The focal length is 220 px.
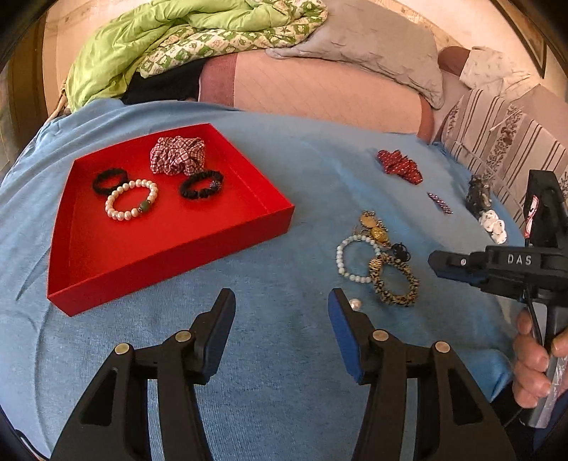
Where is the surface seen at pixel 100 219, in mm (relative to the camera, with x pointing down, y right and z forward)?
(-20, -207, 183)

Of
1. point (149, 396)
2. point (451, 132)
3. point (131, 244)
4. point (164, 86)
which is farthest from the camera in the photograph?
point (451, 132)

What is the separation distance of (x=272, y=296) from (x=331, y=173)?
22.9 cm

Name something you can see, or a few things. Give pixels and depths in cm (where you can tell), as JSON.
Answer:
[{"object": "shallow red cardboard tray", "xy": [170, 255], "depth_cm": 14.9}, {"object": "green quilt", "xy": [142, 39]}, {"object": "glossy pearl bracelet", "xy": [131, 200]}]

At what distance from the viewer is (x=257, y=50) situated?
434 millimetres

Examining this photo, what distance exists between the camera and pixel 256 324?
15.4 centimetres

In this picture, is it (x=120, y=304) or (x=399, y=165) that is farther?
(x=399, y=165)

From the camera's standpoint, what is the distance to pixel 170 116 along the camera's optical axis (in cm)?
39.9

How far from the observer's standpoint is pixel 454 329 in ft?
0.540

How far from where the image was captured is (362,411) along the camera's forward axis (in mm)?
114

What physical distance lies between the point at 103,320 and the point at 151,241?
8.9 centimetres

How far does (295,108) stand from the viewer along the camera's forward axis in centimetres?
53.0

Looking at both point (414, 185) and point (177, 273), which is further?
point (414, 185)

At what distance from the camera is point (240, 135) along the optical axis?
36.8 cm

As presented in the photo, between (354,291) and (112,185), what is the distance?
12.54 inches

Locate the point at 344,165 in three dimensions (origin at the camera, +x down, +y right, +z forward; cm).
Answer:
(-12.2, 10.5, 34.8)

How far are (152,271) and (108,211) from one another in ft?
0.364

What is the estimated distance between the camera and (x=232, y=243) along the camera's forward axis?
18.5cm
